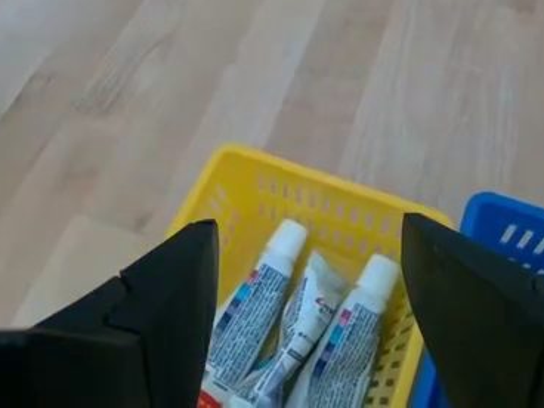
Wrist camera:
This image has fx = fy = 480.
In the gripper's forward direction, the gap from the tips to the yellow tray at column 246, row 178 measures 5.0 in.
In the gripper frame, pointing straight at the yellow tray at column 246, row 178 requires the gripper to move down.
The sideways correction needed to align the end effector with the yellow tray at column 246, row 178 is 0.7 in to the left.
